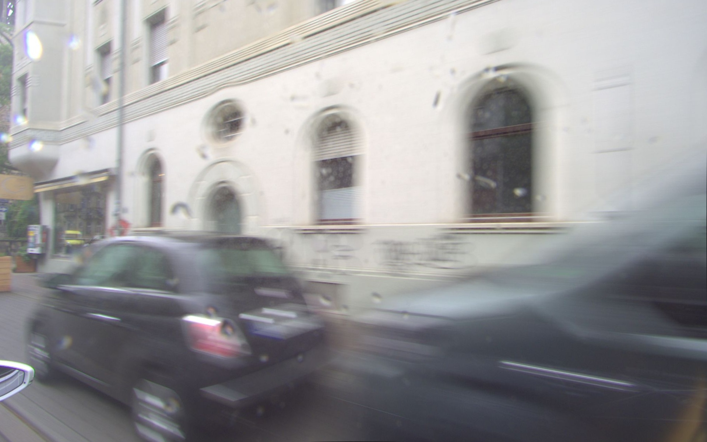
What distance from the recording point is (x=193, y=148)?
893cm

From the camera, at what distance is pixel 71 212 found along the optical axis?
1415 cm

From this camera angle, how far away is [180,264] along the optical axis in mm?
2673

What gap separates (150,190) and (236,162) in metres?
4.22

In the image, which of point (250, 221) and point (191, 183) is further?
point (191, 183)

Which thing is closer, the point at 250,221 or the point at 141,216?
the point at 250,221

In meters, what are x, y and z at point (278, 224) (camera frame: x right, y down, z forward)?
(-1.53, -0.05, 7.30)

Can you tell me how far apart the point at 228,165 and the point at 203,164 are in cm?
97

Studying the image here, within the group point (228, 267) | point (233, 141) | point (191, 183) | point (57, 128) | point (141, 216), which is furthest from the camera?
point (57, 128)

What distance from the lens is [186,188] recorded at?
9.09 m

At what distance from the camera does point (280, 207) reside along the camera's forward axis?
7.29 m

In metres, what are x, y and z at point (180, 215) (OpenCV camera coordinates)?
(-4.41, -0.30, 9.17)

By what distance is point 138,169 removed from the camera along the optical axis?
10.4 metres

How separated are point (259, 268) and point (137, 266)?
116cm

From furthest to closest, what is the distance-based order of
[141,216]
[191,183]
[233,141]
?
1. [141,216]
2. [191,183]
3. [233,141]

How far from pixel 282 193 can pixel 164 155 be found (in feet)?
14.7

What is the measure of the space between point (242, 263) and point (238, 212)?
16.6 ft

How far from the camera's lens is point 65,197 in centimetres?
1474

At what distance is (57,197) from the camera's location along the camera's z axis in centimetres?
1376

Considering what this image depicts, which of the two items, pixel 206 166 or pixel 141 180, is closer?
pixel 206 166

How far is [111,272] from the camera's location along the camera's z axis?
3.62m

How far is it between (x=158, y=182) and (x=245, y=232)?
14.7 ft

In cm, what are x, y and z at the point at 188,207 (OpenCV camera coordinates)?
(-411, -48, 898)
